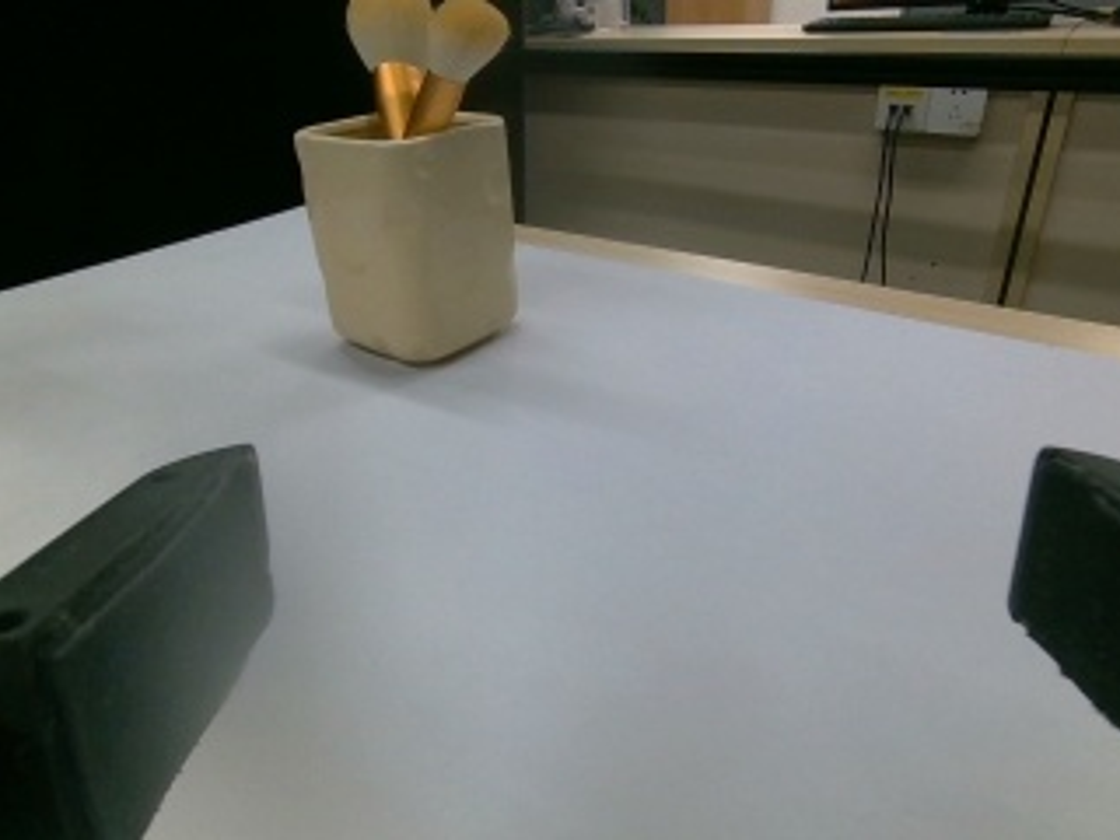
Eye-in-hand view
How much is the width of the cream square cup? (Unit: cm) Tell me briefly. Approximately 9.6 centimetres.
